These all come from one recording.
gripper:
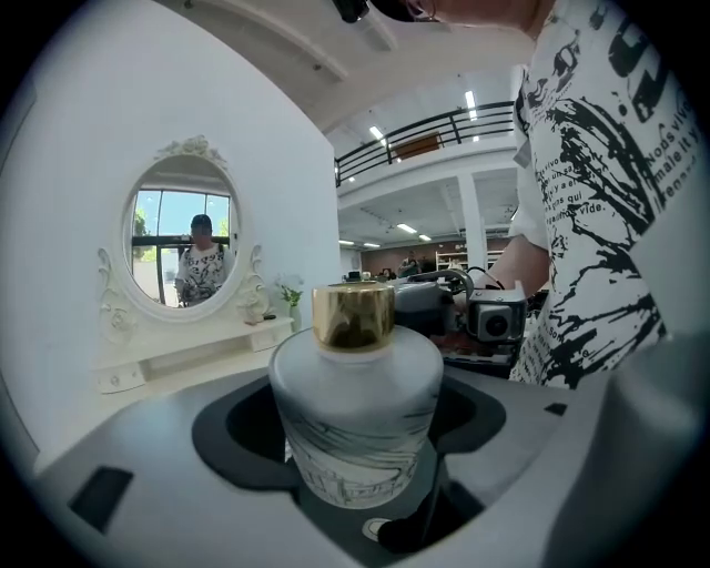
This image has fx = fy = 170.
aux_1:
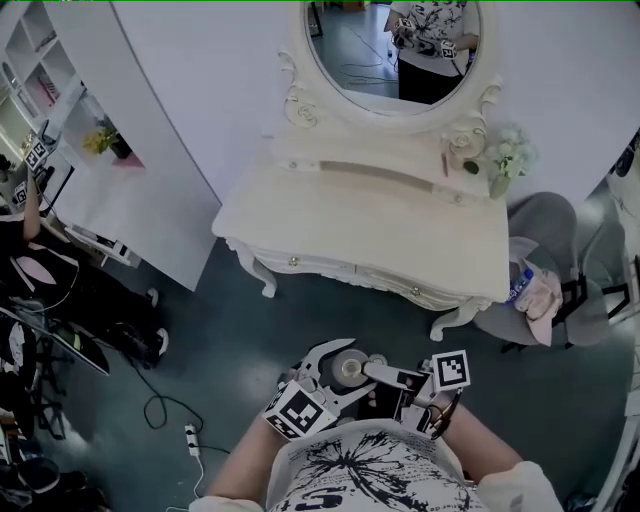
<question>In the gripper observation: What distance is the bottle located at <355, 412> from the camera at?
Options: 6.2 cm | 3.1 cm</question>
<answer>6.2 cm</answer>
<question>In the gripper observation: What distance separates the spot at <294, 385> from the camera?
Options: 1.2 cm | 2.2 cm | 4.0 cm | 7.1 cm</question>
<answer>7.1 cm</answer>
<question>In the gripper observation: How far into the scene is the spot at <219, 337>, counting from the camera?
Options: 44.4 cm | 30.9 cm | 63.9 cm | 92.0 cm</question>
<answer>44.4 cm</answer>
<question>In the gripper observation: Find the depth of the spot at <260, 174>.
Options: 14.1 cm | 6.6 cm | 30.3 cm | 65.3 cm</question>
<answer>65.3 cm</answer>
